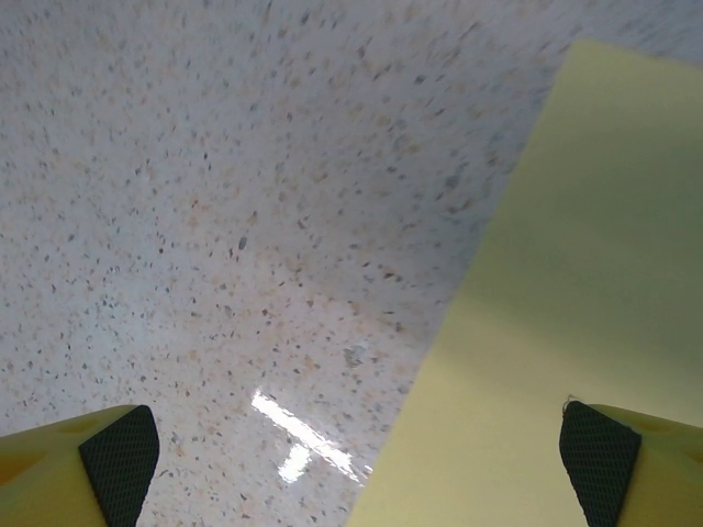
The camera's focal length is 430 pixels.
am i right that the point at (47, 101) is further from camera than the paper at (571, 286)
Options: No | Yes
Yes
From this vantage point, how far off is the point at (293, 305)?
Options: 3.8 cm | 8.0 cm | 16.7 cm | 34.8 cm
16.7 cm
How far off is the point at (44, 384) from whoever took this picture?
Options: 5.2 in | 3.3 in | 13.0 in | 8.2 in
8.2 in
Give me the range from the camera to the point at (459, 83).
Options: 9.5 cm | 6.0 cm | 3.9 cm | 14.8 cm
14.8 cm
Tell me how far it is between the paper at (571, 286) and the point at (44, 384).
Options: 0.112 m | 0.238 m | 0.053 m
0.238 m
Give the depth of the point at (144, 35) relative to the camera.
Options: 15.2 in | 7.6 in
7.6 in
